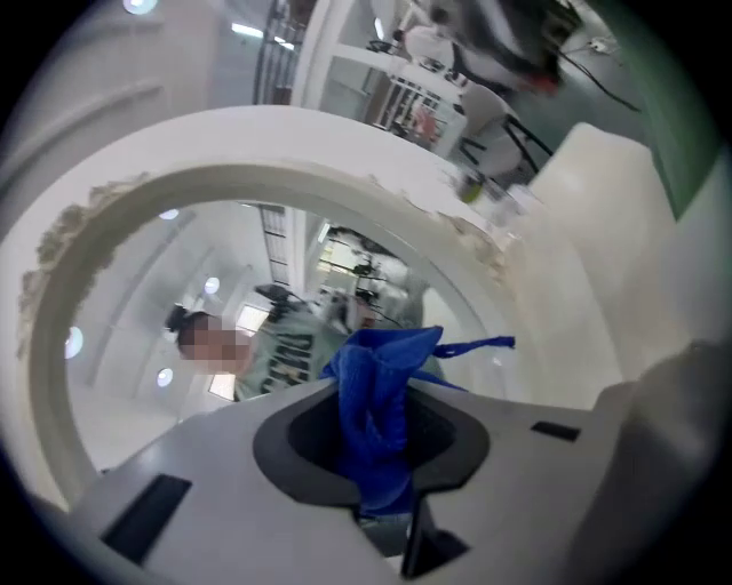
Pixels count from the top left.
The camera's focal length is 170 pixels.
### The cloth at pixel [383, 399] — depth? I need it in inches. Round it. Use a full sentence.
In this image, the depth of the cloth at pixel [383, 399] is roughly 3 inches.

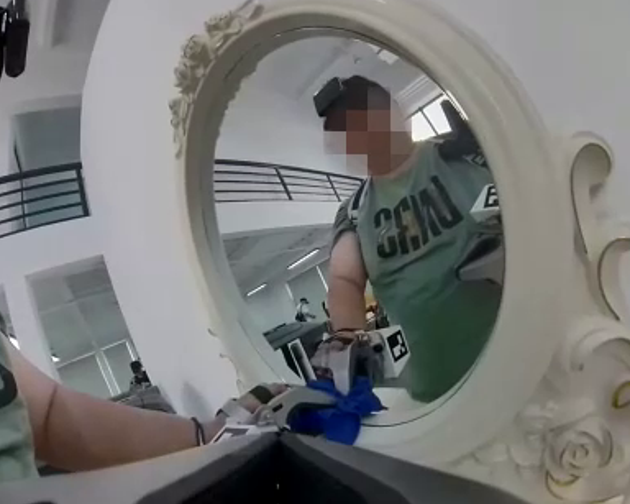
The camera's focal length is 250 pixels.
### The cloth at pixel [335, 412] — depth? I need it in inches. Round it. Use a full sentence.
In this image, the depth of the cloth at pixel [335, 412] is roughly 11 inches.

